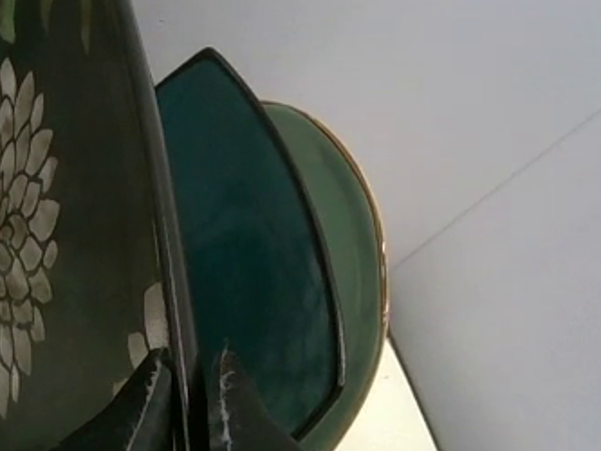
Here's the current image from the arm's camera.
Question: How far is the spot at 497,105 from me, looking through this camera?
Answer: I'd say 54.8 centimeters.

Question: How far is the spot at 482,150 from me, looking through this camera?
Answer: I'd say 59.7 centimeters.

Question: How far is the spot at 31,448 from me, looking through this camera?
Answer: I'd say 19.1 centimeters.

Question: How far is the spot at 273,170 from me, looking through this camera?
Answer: I'd say 28.2 centimeters.

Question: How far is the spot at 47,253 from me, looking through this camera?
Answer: I'd say 19.0 centimeters.

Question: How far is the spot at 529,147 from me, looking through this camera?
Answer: I'd say 62.4 centimeters.

